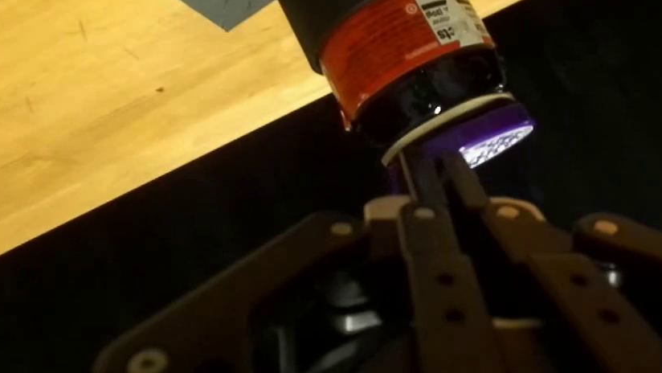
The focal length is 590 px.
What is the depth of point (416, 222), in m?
0.123
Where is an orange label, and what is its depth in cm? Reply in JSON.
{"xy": [419, 21], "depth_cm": 23.6}
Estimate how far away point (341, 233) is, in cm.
11.8
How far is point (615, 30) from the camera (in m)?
0.889
